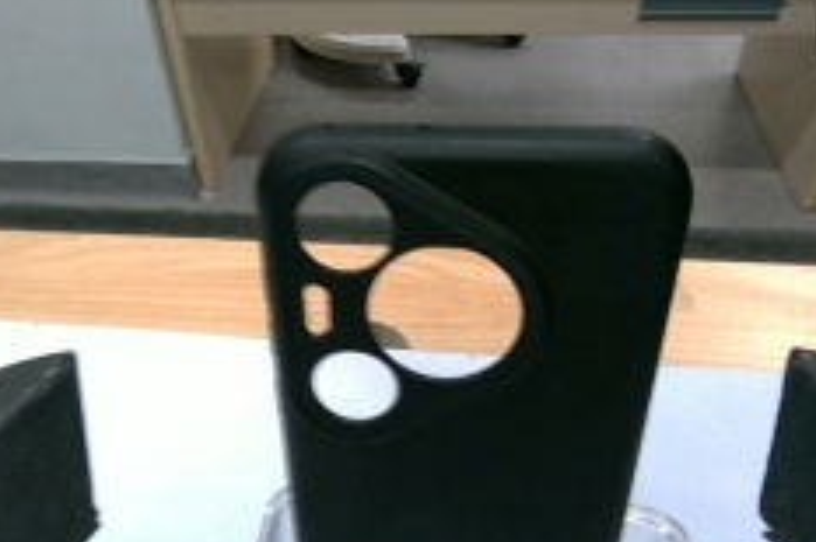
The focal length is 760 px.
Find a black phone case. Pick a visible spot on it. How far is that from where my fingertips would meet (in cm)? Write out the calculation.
Where the fingertips would meet: pixel (418, 379), depth: about 11.2 cm
Black phone case: pixel (460, 494), depth: about 16.7 cm
Ahead = object depth - fingertip depth = 16.7 - 11.2 = 5.5 cm
Right of the fingertips: about 1.4 cm
Down from the fingertips: about 2.9 cm
Total distance = sqrt(ahead^2 + right^2 + down^2) = sqrt(5.5^2 + 1.4^2 + 2.9^2) = 6.4 cm
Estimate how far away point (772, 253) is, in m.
1.323
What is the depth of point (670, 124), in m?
1.649
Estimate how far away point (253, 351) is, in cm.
33.5
